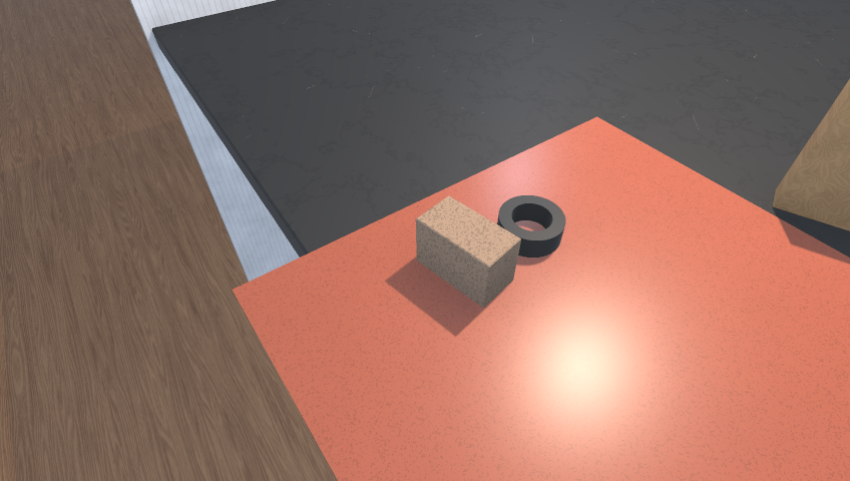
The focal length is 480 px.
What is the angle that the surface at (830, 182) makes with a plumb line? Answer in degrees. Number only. 0
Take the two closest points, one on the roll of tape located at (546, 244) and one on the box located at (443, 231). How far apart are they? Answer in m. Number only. 0.022
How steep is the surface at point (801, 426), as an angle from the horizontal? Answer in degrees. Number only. 0
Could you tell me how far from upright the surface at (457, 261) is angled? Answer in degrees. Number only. 0
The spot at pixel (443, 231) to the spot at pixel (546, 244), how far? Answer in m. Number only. 0.087
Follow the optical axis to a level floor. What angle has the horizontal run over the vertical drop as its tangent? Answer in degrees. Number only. 44
